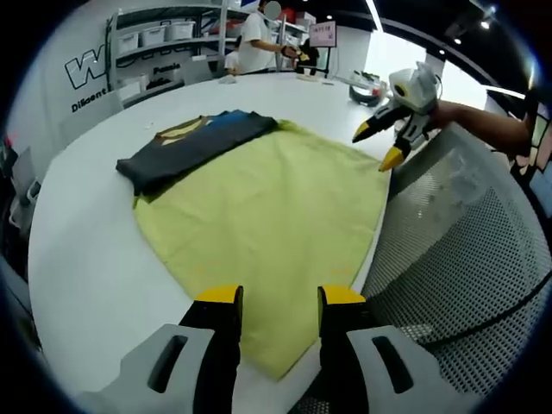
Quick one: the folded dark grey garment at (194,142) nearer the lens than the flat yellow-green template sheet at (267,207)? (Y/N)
N
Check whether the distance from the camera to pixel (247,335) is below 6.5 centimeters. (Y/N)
N
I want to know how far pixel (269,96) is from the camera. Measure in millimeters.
597 millimeters
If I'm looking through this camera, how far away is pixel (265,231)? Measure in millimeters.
183 millimeters
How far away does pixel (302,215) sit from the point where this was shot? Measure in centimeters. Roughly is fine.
20 centimeters
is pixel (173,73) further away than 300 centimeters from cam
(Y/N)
N
